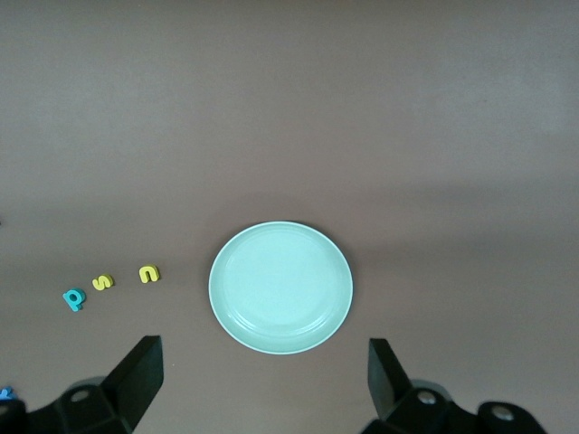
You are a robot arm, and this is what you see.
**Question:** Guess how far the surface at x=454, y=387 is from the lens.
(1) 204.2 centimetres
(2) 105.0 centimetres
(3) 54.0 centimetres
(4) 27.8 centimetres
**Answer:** 3

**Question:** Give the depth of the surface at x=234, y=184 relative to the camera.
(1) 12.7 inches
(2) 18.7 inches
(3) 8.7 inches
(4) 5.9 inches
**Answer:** 2

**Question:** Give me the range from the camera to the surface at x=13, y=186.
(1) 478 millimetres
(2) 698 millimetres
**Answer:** 1

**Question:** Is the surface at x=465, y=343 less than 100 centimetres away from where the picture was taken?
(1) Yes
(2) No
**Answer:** 1

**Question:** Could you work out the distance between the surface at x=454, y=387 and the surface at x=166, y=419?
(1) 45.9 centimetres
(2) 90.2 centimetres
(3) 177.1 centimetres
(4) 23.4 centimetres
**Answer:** 1

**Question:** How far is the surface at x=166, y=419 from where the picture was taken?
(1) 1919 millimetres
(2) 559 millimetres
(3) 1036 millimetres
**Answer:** 2

